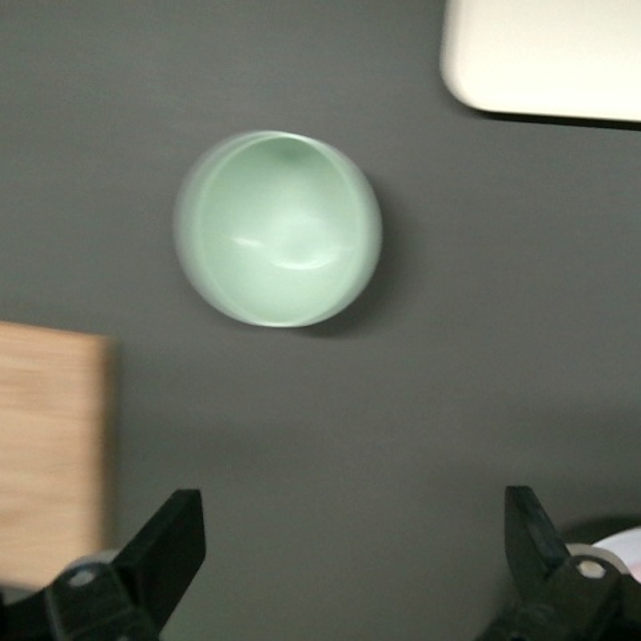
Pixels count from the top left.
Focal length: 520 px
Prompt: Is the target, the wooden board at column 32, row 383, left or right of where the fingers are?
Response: From the hand's current position, the wooden board at column 32, row 383 is to the left.

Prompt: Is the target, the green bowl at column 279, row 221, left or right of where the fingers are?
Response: From the hand's current position, the green bowl at column 279, row 221 is to the left.

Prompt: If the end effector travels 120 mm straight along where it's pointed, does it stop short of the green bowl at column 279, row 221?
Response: Yes.

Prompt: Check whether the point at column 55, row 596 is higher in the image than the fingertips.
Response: No.

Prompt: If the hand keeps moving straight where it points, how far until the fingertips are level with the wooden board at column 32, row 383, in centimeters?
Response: The approach depth from the fingertips to the wooden board at column 32, row 383 is about 27.8 cm.

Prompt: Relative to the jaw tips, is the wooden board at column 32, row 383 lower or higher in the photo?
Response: The wooden board at column 32, row 383 is higher in the photo.

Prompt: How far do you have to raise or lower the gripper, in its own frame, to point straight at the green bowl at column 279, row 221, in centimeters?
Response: The up/down move of the end effector in its own frame that lines it up with the green bowl at column 279, row 221 is 12.3 cm up.

